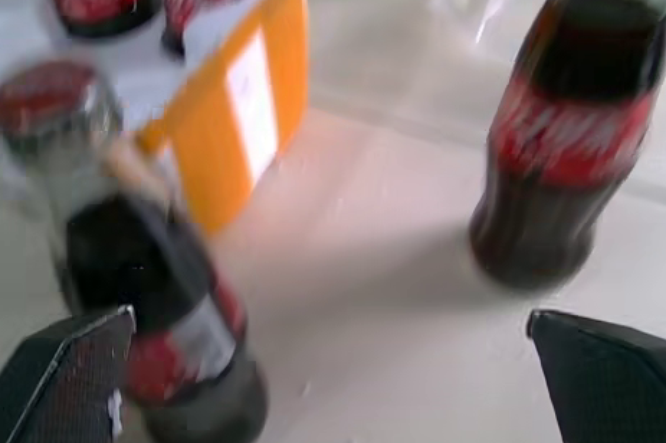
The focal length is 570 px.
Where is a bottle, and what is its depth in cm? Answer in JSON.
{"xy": [570, 122], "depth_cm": 20.3}
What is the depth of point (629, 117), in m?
0.20
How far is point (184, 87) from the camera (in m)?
0.25
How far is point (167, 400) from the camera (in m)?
0.20
